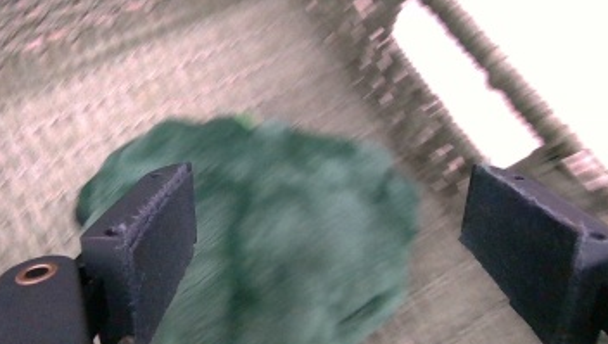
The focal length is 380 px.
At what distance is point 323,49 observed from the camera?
0.258 m

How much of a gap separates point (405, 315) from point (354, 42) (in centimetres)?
17.0

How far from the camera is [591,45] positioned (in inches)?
10.73

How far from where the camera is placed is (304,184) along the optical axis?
203mm

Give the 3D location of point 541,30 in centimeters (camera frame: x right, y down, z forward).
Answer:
(17.6, -10.5, 27.7)

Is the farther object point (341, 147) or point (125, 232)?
point (341, 147)

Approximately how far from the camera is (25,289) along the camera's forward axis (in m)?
0.060

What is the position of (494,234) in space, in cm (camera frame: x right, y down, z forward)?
(4.5, 1.5, 8.9)

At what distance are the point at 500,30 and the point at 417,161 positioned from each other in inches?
5.16

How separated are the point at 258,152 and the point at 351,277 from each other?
85 mm

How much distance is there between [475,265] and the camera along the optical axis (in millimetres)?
218

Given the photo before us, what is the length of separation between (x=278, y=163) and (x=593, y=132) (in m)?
0.211

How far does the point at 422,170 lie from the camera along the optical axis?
9.14 inches

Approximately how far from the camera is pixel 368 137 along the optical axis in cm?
23.8

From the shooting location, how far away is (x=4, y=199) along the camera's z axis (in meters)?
0.219

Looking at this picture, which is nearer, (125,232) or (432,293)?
(125,232)

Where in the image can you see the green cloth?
[277, 241]

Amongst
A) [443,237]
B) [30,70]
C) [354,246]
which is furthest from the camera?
[30,70]
